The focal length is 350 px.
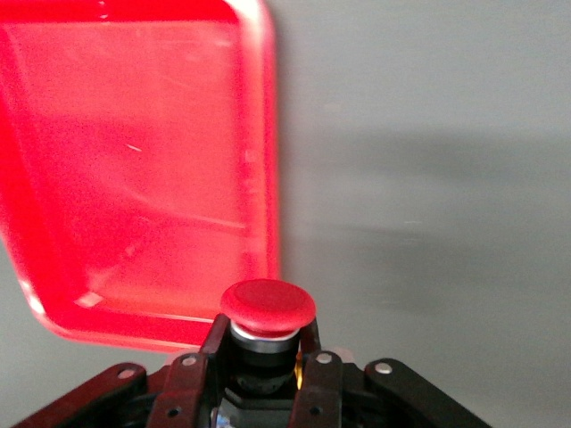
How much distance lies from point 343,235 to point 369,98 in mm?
117

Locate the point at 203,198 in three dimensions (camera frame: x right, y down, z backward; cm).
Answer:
(-7.5, -1.7, -30.9)

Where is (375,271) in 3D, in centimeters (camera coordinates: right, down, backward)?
(8.0, 4.9, -31.7)

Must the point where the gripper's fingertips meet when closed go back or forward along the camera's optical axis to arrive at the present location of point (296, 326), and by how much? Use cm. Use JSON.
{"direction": "back", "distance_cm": 3.6}

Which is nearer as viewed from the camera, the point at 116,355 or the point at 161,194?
the point at 161,194

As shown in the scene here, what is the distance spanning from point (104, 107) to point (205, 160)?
9.5 cm

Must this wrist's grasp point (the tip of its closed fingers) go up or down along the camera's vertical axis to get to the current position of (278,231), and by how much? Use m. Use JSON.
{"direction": "up", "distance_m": 0.050}

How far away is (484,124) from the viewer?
25.0cm

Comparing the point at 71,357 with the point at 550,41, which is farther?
the point at 71,357

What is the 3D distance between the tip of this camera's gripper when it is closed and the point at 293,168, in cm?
16.1

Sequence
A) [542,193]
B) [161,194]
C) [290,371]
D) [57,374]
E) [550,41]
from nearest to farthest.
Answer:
[290,371]
[550,41]
[542,193]
[161,194]
[57,374]

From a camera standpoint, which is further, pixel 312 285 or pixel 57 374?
pixel 57 374

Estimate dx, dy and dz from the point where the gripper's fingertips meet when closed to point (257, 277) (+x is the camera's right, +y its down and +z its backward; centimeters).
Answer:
(-1.9, -0.4, -17.0)

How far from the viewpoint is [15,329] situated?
432 millimetres

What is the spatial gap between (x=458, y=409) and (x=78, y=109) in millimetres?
333

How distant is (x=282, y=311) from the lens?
0.429 ft

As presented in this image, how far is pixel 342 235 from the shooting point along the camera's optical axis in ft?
1.01

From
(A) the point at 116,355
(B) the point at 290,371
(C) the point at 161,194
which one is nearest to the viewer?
(B) the point at 290,371

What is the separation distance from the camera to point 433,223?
0.29 meters

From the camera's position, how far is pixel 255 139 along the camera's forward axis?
0.28 metres

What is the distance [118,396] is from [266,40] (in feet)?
0.72

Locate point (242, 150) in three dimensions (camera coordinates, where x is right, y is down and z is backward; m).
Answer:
(-0.038, -0.055, -0.284)

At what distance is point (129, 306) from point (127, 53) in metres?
0.26

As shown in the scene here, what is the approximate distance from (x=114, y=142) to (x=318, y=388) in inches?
11.15

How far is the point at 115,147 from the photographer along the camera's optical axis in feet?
0.99

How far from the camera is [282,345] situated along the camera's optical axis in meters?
0.13

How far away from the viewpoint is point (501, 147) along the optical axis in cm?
25.5
